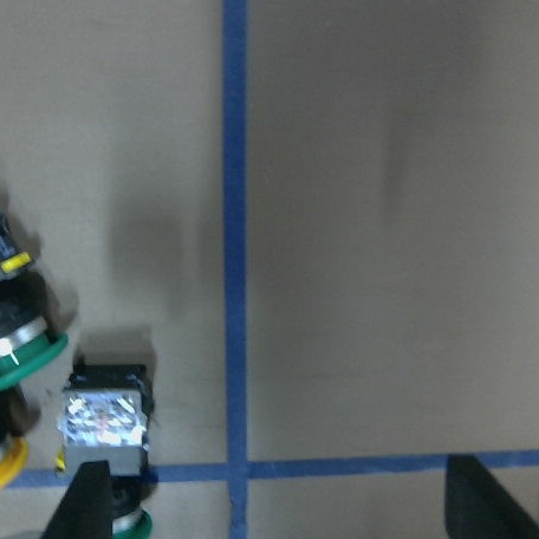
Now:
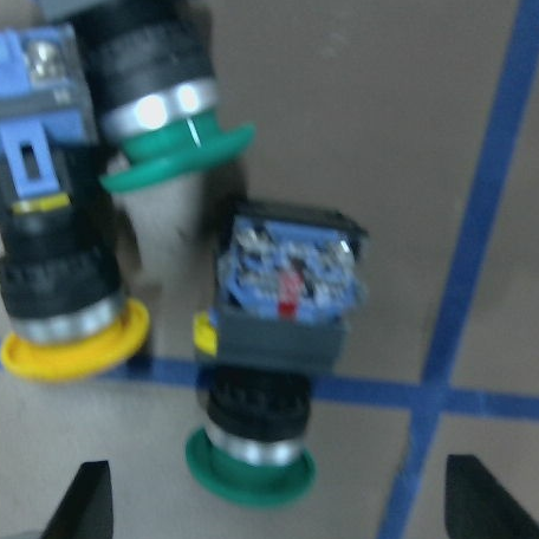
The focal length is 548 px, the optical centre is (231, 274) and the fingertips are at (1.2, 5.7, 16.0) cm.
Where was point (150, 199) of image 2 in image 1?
[26, 379]
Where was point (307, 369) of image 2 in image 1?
[124, 472]
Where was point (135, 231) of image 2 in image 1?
[23, 394]
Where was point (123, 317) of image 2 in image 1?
[14, 451]
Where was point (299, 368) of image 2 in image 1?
[119, 472]
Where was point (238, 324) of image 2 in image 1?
[75, 451]
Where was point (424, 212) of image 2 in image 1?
[199, 358]
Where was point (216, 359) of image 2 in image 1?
[67, 474]
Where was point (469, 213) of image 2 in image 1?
[229, 354]
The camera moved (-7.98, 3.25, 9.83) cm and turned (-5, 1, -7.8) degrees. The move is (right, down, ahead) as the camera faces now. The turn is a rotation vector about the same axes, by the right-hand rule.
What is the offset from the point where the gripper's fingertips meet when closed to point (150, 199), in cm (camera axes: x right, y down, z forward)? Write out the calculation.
In image 1: (26, 379)
Lens distortion: small
With the camera's turn undone = (26, 379) rotated by (5, -1, 7.8) degrees = (8, 302)
Parallax in x = 8 − 150 = -142 px
Pixels from centre = 8 − 231 = -223 px
Depth = (focal length × move right − pixels from centre × move ahead) ÷ parallax = (548 × (-7.98) − (-223) × 9.83) ÷ (-142) = (-4373.04 − (-2192.09)) ÷ (-142) = -2180.95 ÷ (-142) = 15.4 cm
Right of the camera = (x − centre x) × depth ÷ focal length = (150 − 231) × 15.4 ÷ 548 = -2.3 cm
Down from the camera = (y − centre y) × depth ÷ focal length = (199 − 274) × 15.4 ÷ 548 = -2.1 cm
From the fingertips = (right, down, depth) − fingertips = (-2.3, -2.1, 15.4) − (1.2, 5.7, 16.0) = (-3.5, -7.8, -0.6) cm
Between the fingers? no
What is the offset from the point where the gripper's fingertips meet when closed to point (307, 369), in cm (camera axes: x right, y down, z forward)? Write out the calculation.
In image 1: (124, 472)
Lens distortion: small
With the camera's turn undone = (124, 472) rotated by (5, -1, 7.8) degrees = (95, 404)
Parallax in x = 95 − 307 = -212 px
Pixels from centre = 95 − 231 = -136 px
Depth = (focal length × move right − pixels from centre × move ahead) ÷ parallax = (548 × (-7.98) − (-136) × 9.83) ÷ (-212) = (-4373.04 − (-1336.88)) ÷ (-212) = -3036.16 ÷ (-212) = 14.3 cm
Right of the camera = (x − centre x) × depth ÷ focal length = (307 − 231) × 14.3 ÷ 548 = 2.0 cm
Down from the camera = (y − centre y) × depth ÷ focal length = (369 − 274) × 14.3 ÷ 548 = 2.5 cm
From the fingertips = (right, down, depth) − fingertips = (2.0, 2.5, 14.3) − (1.2, 5.7, 16.0) = (0.8, -3.2, -1.7) cm
Between the fingers? no
